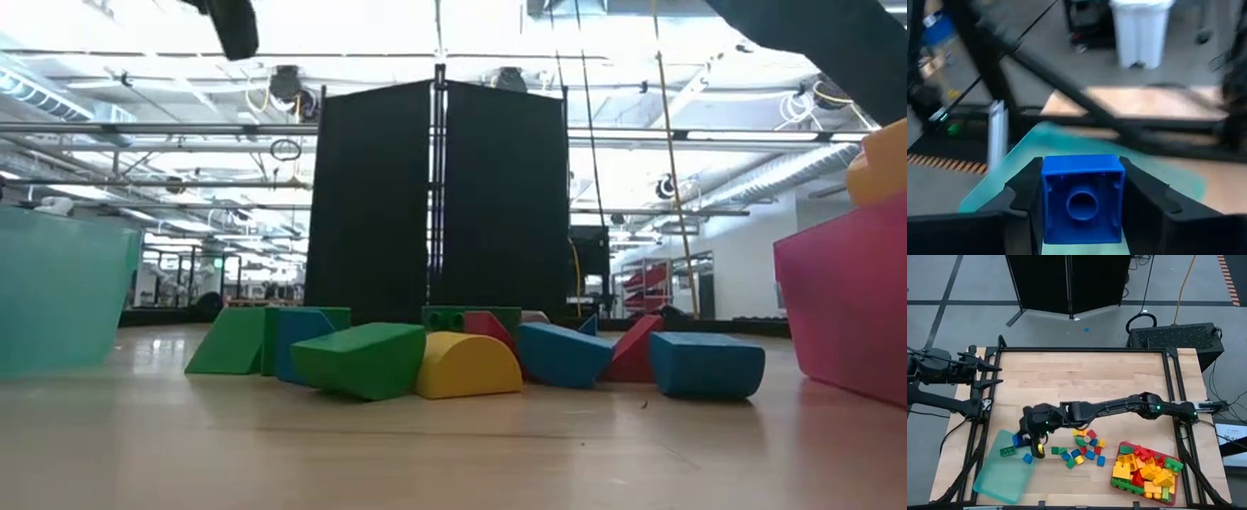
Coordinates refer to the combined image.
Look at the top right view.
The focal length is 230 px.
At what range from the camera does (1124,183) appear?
8.8 centimetres

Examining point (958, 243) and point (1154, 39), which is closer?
point (958, 243)

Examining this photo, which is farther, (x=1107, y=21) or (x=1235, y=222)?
(x=1107, y=21)

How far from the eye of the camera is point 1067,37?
2.759 m

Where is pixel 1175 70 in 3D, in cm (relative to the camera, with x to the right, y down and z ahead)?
(78.3, -45.8, 189.6)

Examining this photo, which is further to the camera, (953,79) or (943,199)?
(953,79)

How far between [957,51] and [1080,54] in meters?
1.448

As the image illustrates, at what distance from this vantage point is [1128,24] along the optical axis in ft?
6.037

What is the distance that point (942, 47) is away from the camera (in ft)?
7.749

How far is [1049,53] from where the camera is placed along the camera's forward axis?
2.540 metres

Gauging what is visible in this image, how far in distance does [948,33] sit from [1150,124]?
8.983 feet

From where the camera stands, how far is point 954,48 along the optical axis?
98.94 inches

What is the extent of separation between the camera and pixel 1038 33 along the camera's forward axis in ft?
9.982

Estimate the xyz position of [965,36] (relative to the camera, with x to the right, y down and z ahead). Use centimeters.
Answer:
(-15.0, -12.2, 29.7)

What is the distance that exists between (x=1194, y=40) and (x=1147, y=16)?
2.313 feet

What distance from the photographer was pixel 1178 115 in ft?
1.394

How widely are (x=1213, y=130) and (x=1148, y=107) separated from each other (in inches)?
4.73

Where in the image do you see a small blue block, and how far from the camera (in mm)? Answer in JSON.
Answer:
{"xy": [1082, 200], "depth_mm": 86}
